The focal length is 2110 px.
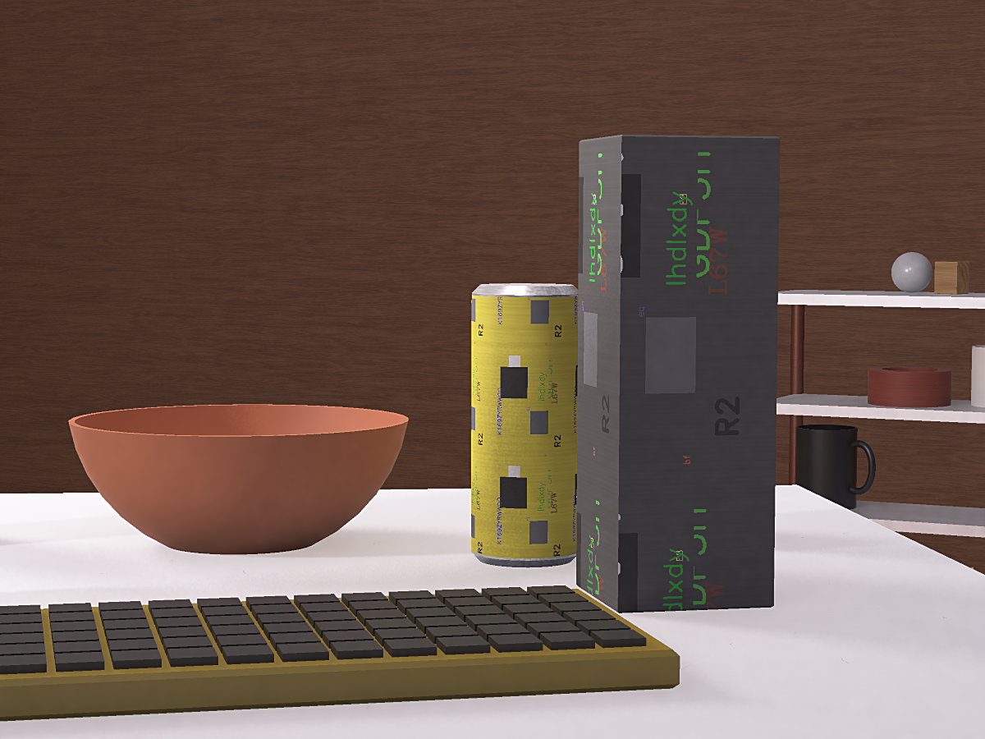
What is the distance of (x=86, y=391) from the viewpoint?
5.36 metres

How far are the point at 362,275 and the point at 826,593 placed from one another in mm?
4089

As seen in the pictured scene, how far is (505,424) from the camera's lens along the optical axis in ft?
3.28

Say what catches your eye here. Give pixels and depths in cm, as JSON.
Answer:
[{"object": "can", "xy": [524, 424], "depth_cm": 99.7}, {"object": "keyboard", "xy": [318, 651], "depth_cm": 72.6}]

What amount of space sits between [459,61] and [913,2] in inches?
41.72

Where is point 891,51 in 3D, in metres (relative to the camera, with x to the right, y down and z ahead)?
(0.833, -0.665, 4.411)

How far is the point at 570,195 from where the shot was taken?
474.6cm

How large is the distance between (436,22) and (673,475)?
4069 millimetres

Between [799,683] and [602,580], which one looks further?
[602,580]

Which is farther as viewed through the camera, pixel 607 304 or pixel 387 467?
pixel 387 467

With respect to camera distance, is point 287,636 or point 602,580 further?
point 602,580

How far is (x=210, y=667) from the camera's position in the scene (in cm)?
71.3

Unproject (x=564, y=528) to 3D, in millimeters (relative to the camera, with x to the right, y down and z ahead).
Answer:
(34, 76, 1008)

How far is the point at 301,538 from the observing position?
1041mm

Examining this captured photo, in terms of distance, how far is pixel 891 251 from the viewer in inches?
174.67

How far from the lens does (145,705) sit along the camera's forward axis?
70.3 centimetres

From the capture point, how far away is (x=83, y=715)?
700 millimetres
